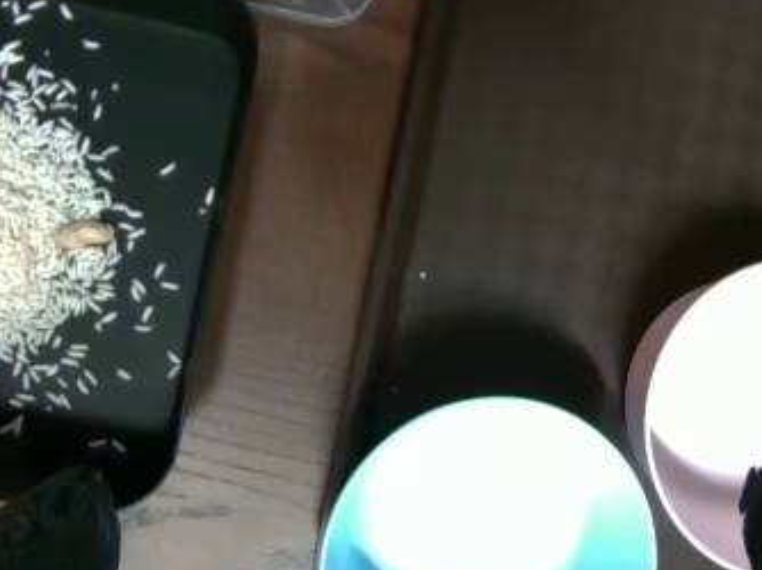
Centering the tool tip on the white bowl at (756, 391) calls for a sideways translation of 14.0 centimeters to the right.
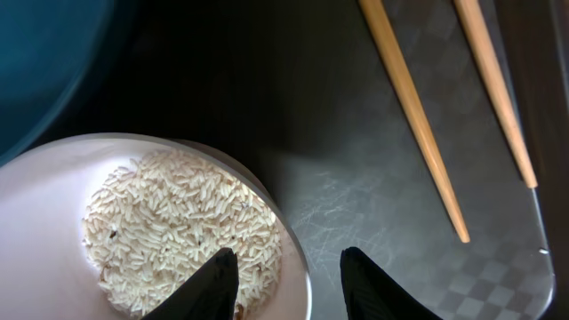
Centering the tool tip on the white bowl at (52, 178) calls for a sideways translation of 9.4 centimeters to the left.
